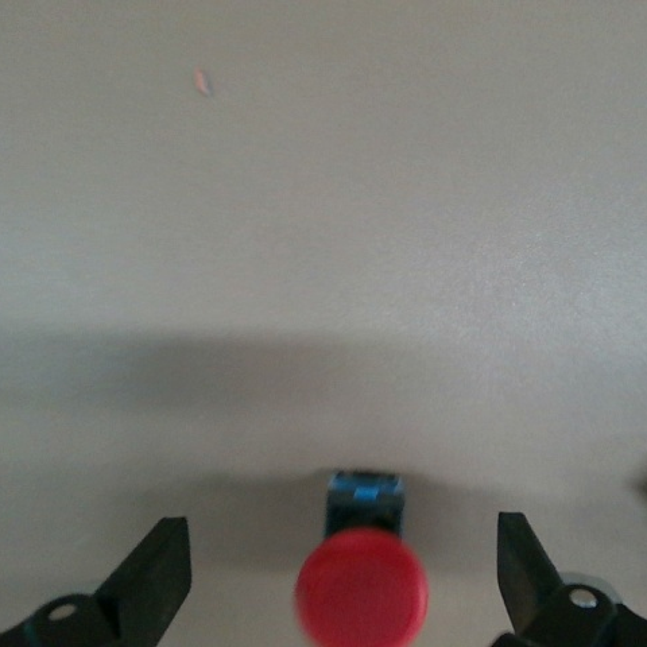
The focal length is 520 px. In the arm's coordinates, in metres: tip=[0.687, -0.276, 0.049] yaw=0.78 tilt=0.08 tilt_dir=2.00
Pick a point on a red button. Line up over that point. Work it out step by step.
Red button: at (361, 593)
Going straight down, the gripper lands at: (346, 526)
Gap right in the image ≈ 0.005 m
Gap up in the image ≈ -0.013 m
Image right, in the arm's axes = (cos(yaw), sin(yaw)) = (cos(0.78), sin(0.78)) = (0.711, 0.703)
Image up, in the arm's axes = (-sin(yaw), cos(yaw)) = (-0.703, 0.711)
Move = gap right × image right + gap up × image up = 0.005 × (0.711, 0.703) + (-0.013) × (-0.703, 0.711) = (0.013, -0.006) m
New position = tip + move = (0.687, -0.276) + (0.013, -0.006) = (0.700, -0.282) m
Length of the move = √(0.013² + (-0.006)²) = 0.014 m
Lined up before moving (within 0.02 m)? 0.014 < 0.02, so yes
